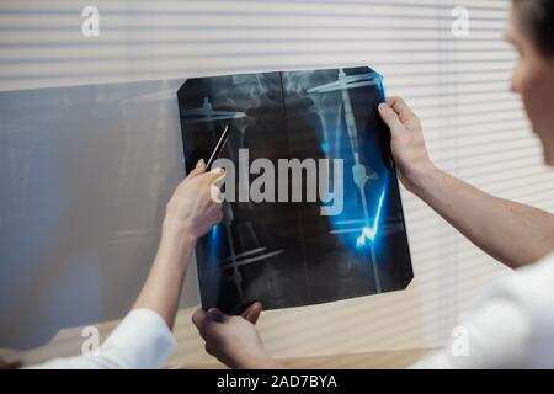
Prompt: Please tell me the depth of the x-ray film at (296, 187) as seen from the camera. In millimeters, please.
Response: Estimated at 1417 mm.

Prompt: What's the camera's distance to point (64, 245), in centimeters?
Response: 138 cm.

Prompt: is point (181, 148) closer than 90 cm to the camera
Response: Nope.

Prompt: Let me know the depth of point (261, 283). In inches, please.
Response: 55 in, roughly.

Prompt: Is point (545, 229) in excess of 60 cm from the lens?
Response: Yep.

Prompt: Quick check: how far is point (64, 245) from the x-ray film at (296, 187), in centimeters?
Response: Best guess: 39 cm.

